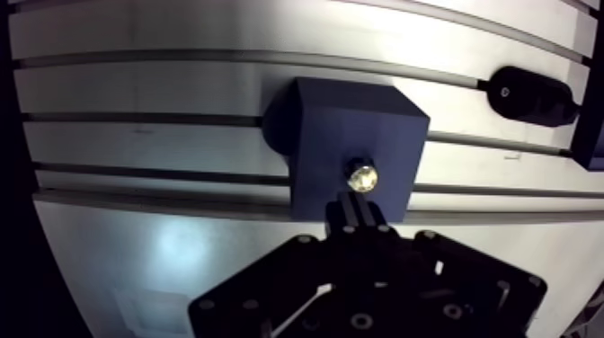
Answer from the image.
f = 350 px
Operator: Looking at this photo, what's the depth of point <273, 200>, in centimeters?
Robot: ~29.3 cm
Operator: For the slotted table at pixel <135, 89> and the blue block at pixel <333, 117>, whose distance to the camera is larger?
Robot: the slotted table
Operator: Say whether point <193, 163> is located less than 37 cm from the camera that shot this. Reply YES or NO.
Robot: YES
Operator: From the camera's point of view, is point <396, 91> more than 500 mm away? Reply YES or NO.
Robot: NO
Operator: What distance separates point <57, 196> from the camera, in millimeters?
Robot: ~277 mm
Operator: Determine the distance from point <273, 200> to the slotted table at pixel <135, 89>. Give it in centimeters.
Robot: ~14.6 cm
